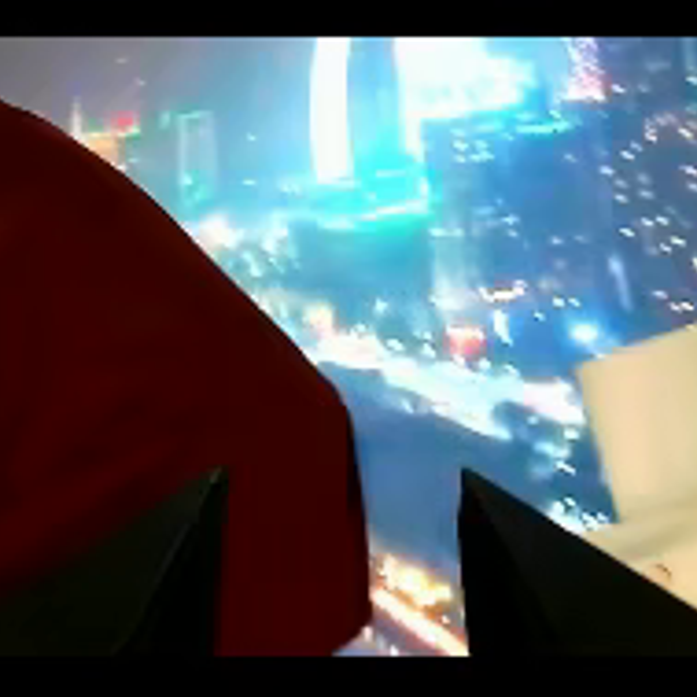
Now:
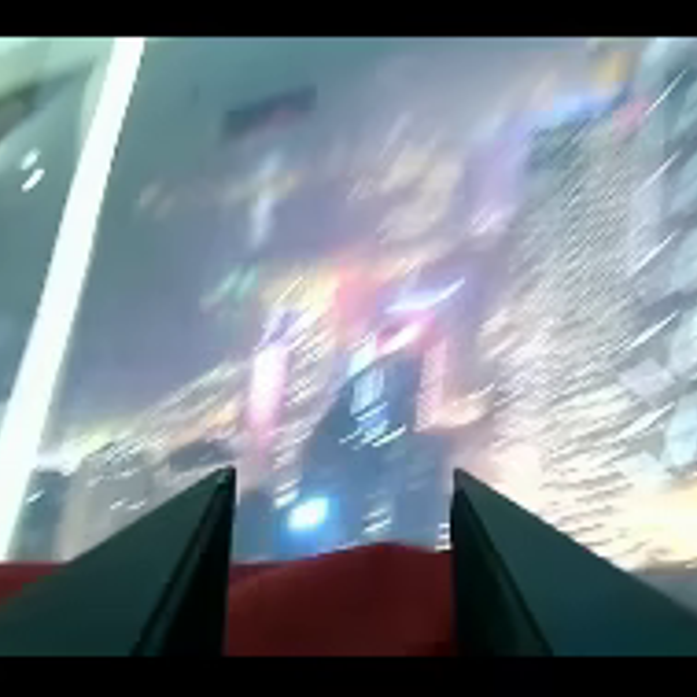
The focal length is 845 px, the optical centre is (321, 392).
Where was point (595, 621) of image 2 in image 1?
on the gripper
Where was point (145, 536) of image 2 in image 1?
on the gripper
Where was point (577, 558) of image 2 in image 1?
on the gripper
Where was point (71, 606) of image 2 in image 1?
on the gripper
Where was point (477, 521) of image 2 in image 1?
on the gripper
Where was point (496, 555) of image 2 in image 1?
on the gripper
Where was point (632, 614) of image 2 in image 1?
on the gripper
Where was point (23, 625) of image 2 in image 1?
on the gripper
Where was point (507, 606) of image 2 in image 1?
on the gripper
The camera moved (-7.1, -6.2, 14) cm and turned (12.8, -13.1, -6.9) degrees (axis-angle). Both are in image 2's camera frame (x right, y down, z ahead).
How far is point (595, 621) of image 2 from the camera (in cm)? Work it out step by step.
Same point in image 1: it moves with the camera, so can't triangulate
Estimated depth ≈ 10.5 cm
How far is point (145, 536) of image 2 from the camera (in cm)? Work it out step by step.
Same point in image 1: it moves with the camera, so can't triangulate
Estimated depth ≈ 13.1 cm
